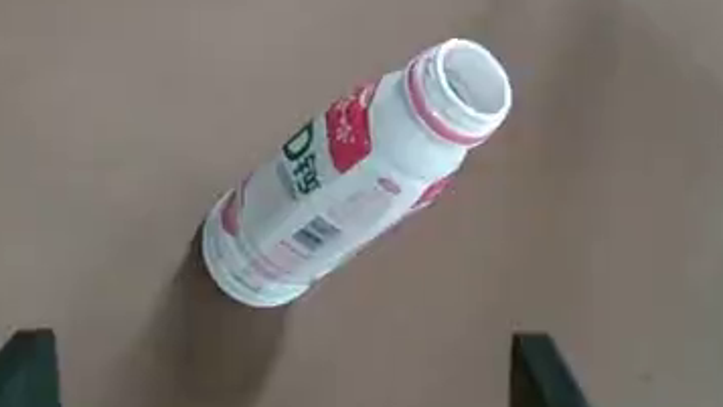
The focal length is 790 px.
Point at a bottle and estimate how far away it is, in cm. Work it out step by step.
Position in the image: (375, 158)
Endpoints: (317, 116), (393, 224)
Span in the image = √((393 − 317)² + (224 − 116)²) = 132 px
True span ≈ 5.5 cm
Distance from the camera = focal length × true span ÷ span in the image = 790 × 5.5 ÷ 132 = 32.9 cm
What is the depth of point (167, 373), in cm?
38.0
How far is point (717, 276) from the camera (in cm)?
63.8
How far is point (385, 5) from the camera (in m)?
0.593
